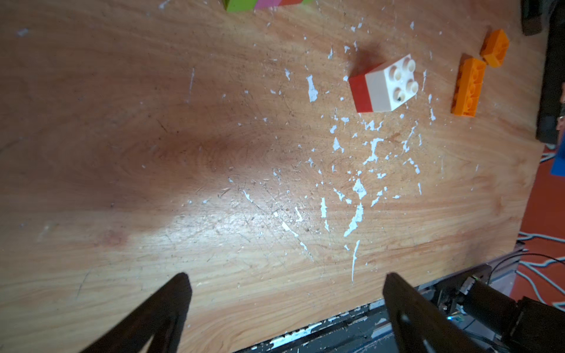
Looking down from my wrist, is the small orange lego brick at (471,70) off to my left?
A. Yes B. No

B

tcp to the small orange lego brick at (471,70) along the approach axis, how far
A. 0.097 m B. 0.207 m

B

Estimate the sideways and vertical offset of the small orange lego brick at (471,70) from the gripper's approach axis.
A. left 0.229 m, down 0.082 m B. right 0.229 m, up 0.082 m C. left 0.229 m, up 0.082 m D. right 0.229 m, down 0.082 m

B

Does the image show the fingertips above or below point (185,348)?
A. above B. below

A

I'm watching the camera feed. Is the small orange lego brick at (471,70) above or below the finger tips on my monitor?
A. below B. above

B

